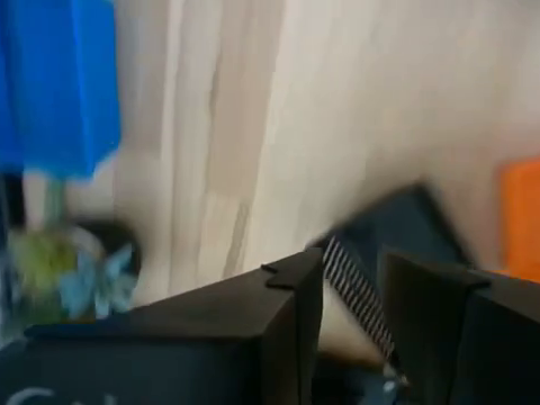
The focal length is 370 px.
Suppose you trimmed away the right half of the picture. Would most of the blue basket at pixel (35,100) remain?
yes
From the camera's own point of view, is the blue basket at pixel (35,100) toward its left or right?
left
